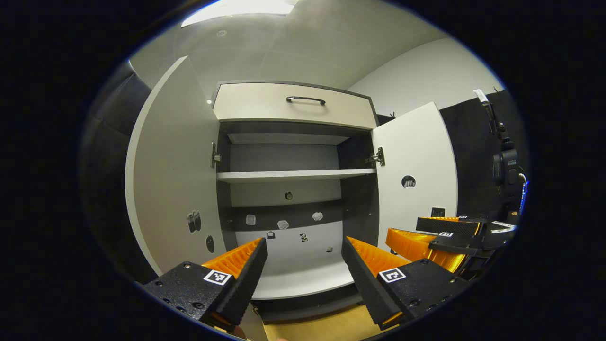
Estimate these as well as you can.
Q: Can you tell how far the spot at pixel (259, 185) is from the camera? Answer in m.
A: It's about 0.560 m away.
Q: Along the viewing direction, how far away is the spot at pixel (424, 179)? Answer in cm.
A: 28.3 cm.
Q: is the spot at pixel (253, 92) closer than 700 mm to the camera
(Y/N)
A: Y
